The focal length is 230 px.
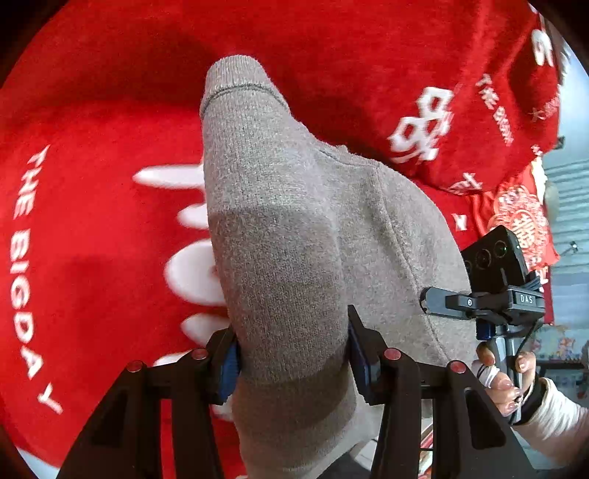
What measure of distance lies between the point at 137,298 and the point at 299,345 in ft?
0.511

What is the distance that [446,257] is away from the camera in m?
0.167

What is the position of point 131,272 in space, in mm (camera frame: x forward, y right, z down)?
(160, -143, 19)

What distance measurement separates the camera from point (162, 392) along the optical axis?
6.1cm

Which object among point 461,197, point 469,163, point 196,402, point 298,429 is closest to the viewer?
point 196,402

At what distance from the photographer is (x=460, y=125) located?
1.021ft

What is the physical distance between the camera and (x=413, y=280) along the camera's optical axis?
0.147 metres

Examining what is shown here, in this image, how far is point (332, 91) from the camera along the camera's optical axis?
0.211 metres

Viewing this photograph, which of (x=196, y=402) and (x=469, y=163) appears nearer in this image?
(x=196, y=402)

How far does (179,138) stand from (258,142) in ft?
0.578

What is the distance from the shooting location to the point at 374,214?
6.32 inches

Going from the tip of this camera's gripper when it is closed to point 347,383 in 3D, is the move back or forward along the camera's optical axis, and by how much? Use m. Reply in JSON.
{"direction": "back", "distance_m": 0.032}

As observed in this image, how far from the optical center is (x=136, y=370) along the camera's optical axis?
61mm

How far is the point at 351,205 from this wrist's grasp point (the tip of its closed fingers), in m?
0.084

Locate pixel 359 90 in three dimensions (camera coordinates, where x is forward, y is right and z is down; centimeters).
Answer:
(21.1, 7.4, -18.7)

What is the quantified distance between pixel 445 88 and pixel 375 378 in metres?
0.358

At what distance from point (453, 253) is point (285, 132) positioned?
177mm

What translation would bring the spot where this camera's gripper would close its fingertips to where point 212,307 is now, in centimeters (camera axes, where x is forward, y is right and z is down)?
(5.9, -7.4, 1.6)

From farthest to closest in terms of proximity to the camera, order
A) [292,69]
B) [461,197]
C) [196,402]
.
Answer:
[461,197], [292,69], [196,402]

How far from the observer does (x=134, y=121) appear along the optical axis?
179 millimetres

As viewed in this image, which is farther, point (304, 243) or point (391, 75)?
point (391, 75)

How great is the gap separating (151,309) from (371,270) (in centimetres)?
17.9

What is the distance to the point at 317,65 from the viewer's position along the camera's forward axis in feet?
0.578

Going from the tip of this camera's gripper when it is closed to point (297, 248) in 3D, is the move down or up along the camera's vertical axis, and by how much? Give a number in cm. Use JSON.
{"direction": "up", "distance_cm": 3.6}

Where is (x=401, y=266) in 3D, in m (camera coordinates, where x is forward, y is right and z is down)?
(0.149, 0.075, 0.011)

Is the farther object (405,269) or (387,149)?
(387,149)

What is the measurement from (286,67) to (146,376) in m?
0.261
